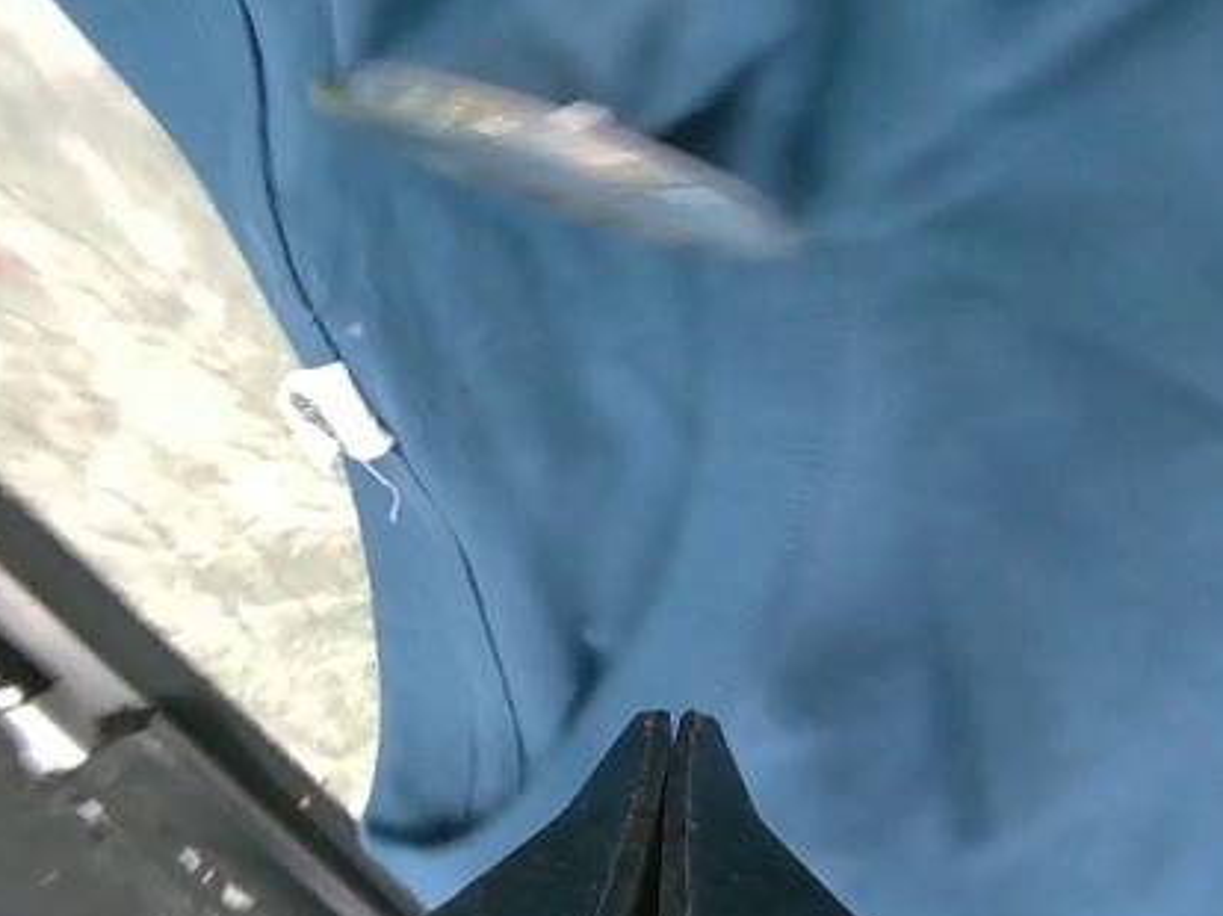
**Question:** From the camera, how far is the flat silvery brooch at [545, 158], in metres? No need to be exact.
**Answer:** about 0.15 m

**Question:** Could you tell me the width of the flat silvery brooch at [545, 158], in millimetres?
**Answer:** about 14 mm

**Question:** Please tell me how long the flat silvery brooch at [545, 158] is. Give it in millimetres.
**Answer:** about 63 mm

